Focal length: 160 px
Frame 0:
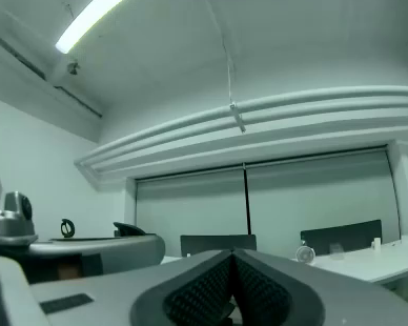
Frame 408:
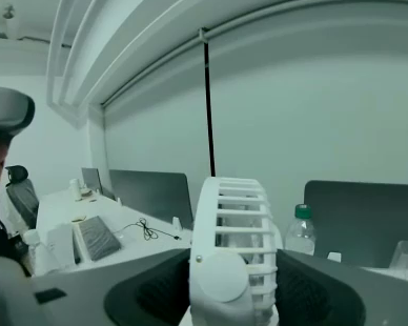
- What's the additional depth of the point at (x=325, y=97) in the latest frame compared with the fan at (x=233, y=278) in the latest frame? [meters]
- 0.40 metres
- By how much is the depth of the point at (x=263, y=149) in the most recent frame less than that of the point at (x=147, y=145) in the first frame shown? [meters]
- 1.18 metres
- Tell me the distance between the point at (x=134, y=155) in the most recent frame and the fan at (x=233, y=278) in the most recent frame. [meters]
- 1.54 metres
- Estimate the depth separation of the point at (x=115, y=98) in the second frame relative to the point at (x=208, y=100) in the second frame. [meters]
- 0.78 metres
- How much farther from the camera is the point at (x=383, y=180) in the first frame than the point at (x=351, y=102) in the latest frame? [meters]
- 0.62 metres
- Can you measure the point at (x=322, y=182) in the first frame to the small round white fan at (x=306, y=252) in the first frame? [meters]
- 0.86 metres
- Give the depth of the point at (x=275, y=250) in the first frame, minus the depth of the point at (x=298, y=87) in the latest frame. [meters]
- 0.85 metres
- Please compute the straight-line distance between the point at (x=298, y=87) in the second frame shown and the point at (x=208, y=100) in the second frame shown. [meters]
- 0.47 metres
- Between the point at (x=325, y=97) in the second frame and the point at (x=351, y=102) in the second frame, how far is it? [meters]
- 0.10 metres
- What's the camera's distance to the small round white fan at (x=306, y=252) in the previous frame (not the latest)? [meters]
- 0.85 metres
